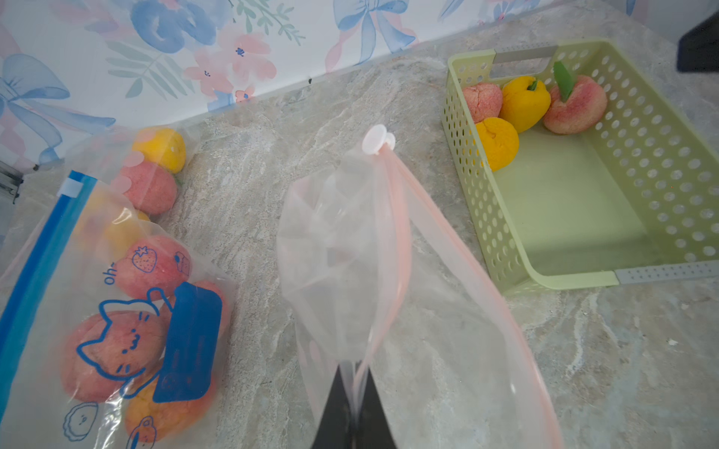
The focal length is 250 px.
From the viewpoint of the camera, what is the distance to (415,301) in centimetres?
28.2

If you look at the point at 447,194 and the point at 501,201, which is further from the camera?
the point at 447,194

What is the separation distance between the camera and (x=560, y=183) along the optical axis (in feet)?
1.092

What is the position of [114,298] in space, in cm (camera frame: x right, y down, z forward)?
(-18.4, 5.0, 19.2)

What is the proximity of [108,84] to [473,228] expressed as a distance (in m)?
0.579

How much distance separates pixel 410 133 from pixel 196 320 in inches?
14.01

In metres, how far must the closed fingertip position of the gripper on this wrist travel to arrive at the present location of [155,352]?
0.198

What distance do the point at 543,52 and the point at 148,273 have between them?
1.681 feet

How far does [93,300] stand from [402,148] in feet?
1.197

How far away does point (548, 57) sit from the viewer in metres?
0.340

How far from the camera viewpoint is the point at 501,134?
30.1 centimetres

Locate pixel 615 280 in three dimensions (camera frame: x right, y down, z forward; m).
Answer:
(0.205, 0.038, 0.198)

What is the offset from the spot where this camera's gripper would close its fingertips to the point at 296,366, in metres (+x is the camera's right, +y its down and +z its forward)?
(-0.060, 0.085, 0.167)

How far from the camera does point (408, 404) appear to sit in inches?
9.53

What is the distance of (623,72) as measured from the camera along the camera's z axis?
309 mm

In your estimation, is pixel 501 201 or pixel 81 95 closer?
pixel 501 201

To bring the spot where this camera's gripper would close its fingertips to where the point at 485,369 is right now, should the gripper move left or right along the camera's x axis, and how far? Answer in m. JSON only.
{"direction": "right", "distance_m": 0.131}

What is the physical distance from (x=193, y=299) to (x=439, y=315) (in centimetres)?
24.8

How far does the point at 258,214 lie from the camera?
346 mm

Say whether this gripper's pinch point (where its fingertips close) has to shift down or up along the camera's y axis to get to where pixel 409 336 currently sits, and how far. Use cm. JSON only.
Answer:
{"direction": "down", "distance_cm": 5.7}

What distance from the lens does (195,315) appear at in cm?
23.5

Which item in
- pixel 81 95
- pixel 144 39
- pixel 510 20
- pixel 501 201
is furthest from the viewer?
pixel 510 20

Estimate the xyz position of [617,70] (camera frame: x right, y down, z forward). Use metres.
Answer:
(0.330, -0.186, 0.316)

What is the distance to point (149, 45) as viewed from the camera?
1.234 feet

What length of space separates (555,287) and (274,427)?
27.4cm

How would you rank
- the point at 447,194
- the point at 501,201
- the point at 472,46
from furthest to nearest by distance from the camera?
the point at 472,46, the point at 447,194, the point at 501,201
